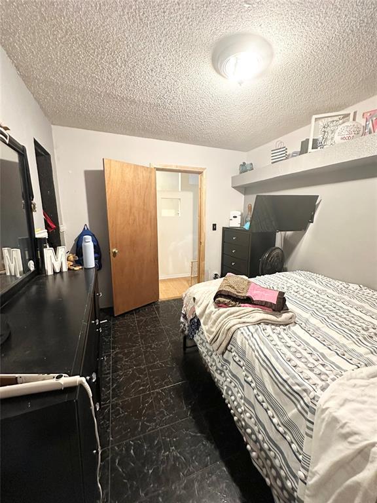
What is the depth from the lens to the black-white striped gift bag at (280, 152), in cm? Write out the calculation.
Opposite edges: (279, 141), (279, 162)
Physical span parallel to the image plane ≈ 26.6 cm
Span in pixels = 162 - 141 = 21 px
Focal length ≈ 190 px
Depth = focal length · physical span / span in pixels = 190 · 26.6 / 21 = 240.7 cm
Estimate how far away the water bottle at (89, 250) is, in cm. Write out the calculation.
Opposite edges: (87, 235), (89, 268)
Physical span parallel to the image plane ≈ 32.7 cm
Span in pixels = √((89 - 87)² + (268 - 235)²) = 33 px
Depth = focal length · physical span / span in pixels = 190 · 32.7 / 33 = 188.3 cm
